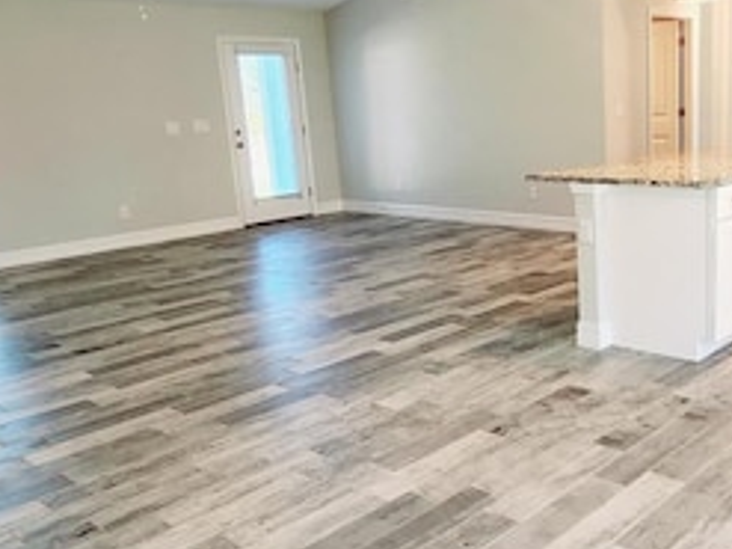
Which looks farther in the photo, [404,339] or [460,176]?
[460,176]

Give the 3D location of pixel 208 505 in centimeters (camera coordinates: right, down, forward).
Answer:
(-47, 74, 270)

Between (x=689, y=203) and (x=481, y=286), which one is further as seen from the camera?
(x=481, y=286)

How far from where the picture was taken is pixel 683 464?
2487 mm

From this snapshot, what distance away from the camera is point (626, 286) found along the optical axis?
3.62m

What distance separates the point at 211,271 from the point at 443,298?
2234 millimetres

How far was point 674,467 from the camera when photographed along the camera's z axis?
248cm

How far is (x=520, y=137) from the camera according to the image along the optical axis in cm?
726

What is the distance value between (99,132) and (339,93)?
8.39ft

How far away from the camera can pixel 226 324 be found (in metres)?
4.91

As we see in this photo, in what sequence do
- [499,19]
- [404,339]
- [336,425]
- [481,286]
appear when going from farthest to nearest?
[499,19], [481,286], [404,339], [336,425]

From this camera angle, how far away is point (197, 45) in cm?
821

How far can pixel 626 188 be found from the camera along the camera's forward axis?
11.6 ft

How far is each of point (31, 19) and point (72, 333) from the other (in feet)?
11.6

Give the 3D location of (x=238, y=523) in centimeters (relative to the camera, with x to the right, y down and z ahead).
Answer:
(-36, 76, 256)

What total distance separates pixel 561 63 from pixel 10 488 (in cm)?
536

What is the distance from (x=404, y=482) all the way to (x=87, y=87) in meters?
6.04

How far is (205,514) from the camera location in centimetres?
264

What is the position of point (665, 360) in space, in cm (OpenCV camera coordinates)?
(140, 40, 347)

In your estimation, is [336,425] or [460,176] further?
[460,176]

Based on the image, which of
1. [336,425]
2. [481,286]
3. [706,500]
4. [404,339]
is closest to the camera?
[706,500]

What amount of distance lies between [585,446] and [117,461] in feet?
5.58

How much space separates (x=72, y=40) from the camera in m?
7.55
